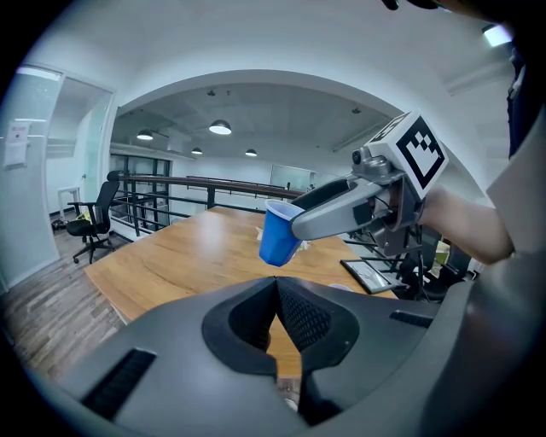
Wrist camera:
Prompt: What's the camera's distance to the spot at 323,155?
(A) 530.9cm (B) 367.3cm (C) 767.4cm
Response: A

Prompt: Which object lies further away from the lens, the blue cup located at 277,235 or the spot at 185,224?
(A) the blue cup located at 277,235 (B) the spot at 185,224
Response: B

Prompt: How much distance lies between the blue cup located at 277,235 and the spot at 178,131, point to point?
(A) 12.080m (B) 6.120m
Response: B

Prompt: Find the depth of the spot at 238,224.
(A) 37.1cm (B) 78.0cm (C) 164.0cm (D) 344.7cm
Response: B

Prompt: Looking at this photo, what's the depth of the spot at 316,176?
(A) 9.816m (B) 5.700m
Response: B

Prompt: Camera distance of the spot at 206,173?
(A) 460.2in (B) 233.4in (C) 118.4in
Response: B

